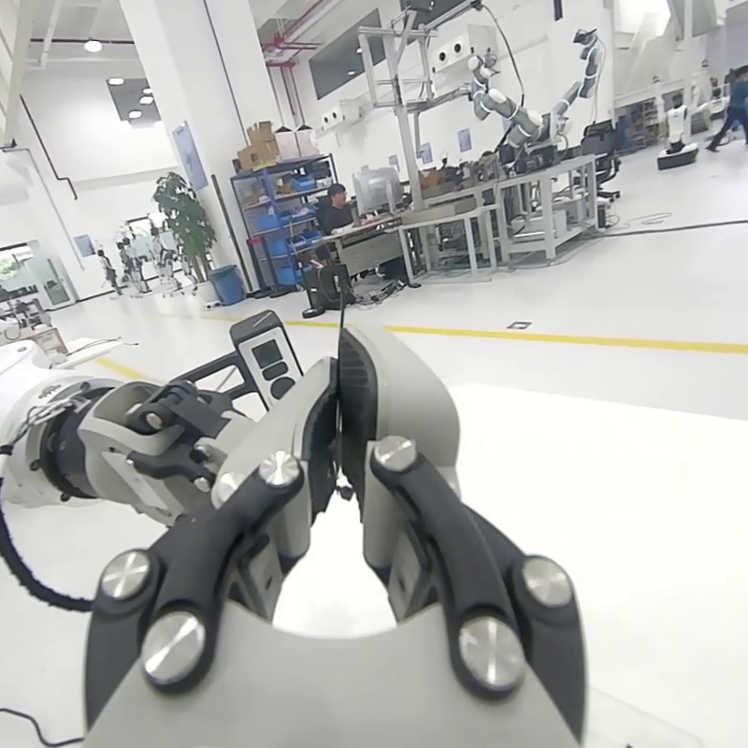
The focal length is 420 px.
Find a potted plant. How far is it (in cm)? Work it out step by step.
Location: (185, 216)
Endpoints: (164, 176), (209, 263)
Span in the image = sqrt((209 - 164)**2 + (263 - 176)**2) = 98 px
Real span ~ 126.3 cm
Distance from the camera = focal length * real span / span in the image = 420 * 126.3 / 98 = 541.3 cm
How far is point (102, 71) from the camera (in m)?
6.39
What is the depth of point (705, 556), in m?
0.36
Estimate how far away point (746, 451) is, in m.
0.45
